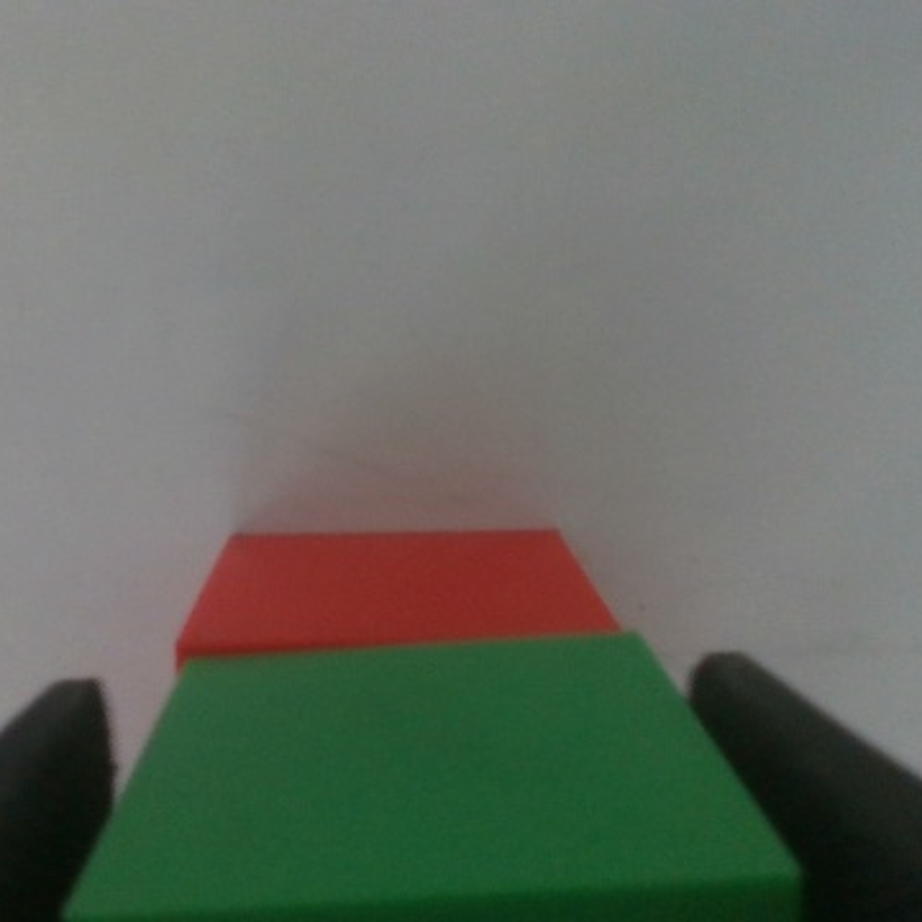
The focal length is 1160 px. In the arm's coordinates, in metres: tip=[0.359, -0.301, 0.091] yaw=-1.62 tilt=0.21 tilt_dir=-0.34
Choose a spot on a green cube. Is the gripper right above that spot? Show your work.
Green cube: pixel (428, 784)
Where the gripper would land: (382, 611)
Offset right in the picture ≈ 0.000 m
Offset up in the picture ≈ 0.010 m (measured in the arm's xy plane; from this camera angle, the point appears below the landing spot)
Picture right, in the arm's axes = (cos(yaw), sin(yaw)) = (cos(-1.62), sin(-1.62)) = (-0.049, -0.999)
Picture up, in the arm's axes = (-sin(yaw), cos(yaw)) = (0.999, -0.049)
Move = offset right × picture right + offset up × picture up = 0.000 × (-0.049, -0.999) + 0.010 × (0.999, -0.049) = (0.010, 0.000) m
New position = tip + move = (0.359, -0.301) + (0.010, 0.000) = (0.369, -0.301) m
Distance to move = √(0.010² + 0.000²) = 0.010 m
Lined up (within 0.02 m)? 0.010 < 0.02, so yes
